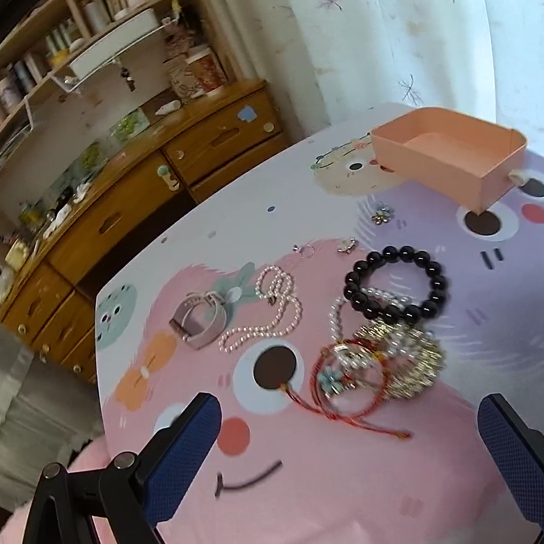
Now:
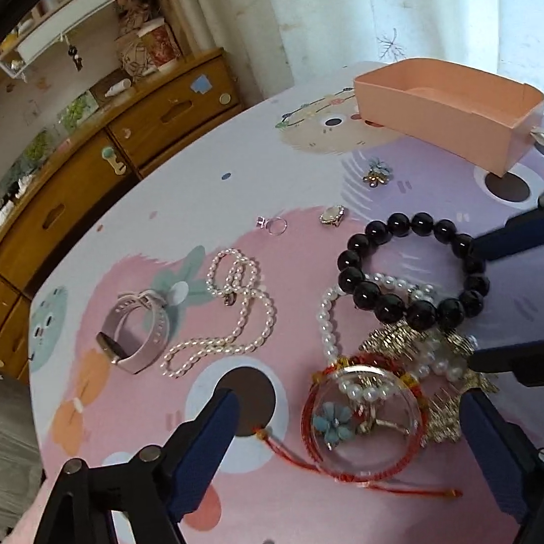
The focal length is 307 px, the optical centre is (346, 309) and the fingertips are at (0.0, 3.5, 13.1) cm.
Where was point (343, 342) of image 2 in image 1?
[344, 332]
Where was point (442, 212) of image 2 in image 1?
[424, 245]
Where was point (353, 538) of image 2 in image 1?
[335, 460]
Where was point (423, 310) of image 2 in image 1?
[392, 312]
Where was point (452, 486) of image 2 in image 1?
[403, 429]
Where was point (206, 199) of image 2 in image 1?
[254, 226]
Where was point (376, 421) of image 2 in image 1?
[357, 381]
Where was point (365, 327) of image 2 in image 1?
[358, 322]
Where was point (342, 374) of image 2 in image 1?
[339, 350]
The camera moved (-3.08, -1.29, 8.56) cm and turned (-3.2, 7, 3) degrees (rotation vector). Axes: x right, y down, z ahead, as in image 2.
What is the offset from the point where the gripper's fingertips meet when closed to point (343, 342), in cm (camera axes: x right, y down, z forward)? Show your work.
Match in image 1: (344, 332)
Lens distortion: small
Without the rotation = (344, 332) rotated by (3.2, -7, -3) degrees = (307, 316)
Shift in x = 307 - 343 = -36 px
Pixels from centre = 307 - 346 = -39 px
Depth = (focal length · move right - pixels from centre · move ahead) / shift = (307 · (-3.08) - (-39) · 8.56) / (-36) = (-945.56 - (-333.84)) / (-36) = -611.72 / (-36) = 17.0 cm
Right of the camera = (x - centre x) · depth / focal length = (343 - 346) · 17.0 / 307 = -0.2 cm
Down from the camera = (y - centre y) · depth / focal length = (342 - 309) · 17.0 / 307 = 1.8 cm
From the fingertips = (right, down, depth) - fingertips = (-0.2, 1.8, 17.0) - (0.0, 3.5, 13.1) = (-0.2, -1.7, 3.9) cm
Between the fingers? no
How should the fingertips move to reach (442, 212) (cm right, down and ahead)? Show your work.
Match in image 1: (424, 245)
Lens distortion: small
Without the rotation = (424, 245) rotated by (3.2, -7, -3) degrees = (382, 226)
Shift in x = 382 - 442 = -60 px
Pixels from centre = 382 - 346 = 36 px
Depth = (focal length · move right - pixels from centre · move ahead) / shift = (307 · (-3.08) - 36 · 8.56) / (-60) = (-945.56 - 308.16) / (-60) = -1253.72 / (-60) = 20.9 cm
Right of the camera ≈ 7.0 cm
Down from the camera ≈ -7.1 cm
From the fingertips = (right, down, depth) - fingertips = (7.0, -7.1, 20.9) - (0.0, 3.5, 13.1) = (7.0, -10.6, 7.8) cm
Between the fingers? no
